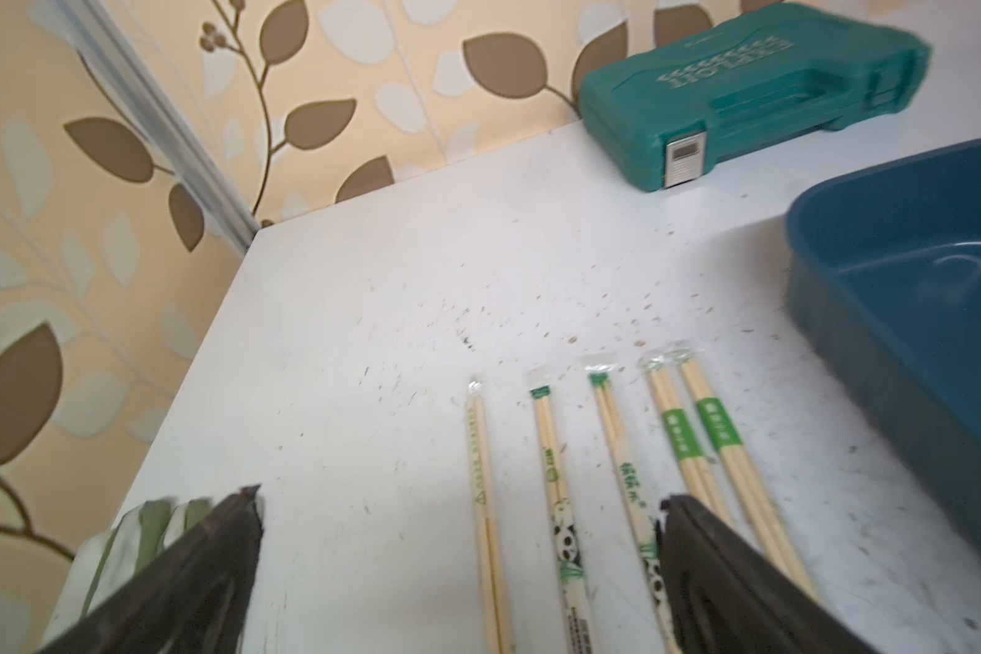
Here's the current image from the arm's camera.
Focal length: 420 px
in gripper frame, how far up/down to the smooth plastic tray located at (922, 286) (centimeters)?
Down 2.7 centimeters

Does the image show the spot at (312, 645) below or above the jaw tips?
Below

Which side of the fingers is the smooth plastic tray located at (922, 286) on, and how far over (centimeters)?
Right 27.6 centimeters

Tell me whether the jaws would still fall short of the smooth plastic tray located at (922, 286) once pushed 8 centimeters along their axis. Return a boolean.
True

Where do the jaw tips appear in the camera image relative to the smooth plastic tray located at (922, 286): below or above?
Below

